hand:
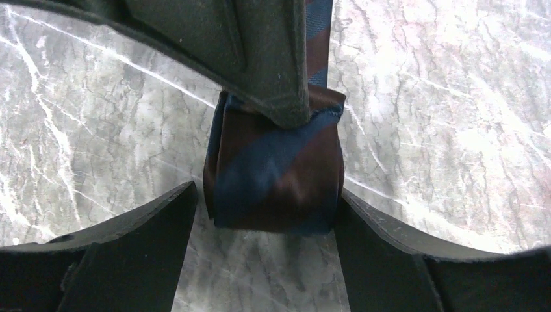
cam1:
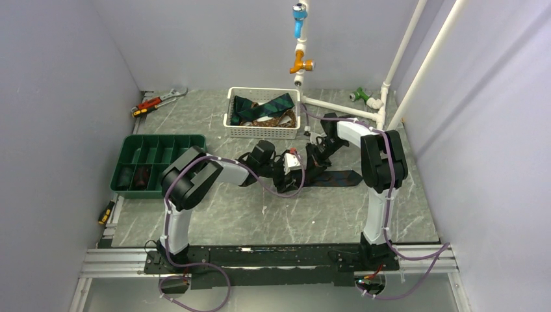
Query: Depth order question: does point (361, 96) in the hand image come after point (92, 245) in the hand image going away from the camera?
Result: yes
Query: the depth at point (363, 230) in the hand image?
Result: 9.5 centimeters
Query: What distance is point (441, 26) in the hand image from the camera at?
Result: 17.7 centimeters
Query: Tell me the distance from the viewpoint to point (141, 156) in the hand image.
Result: 16.0 centimeters
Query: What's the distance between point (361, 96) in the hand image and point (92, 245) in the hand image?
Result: 15.0 centimeters
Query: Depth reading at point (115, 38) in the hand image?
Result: 17.6 centimeters
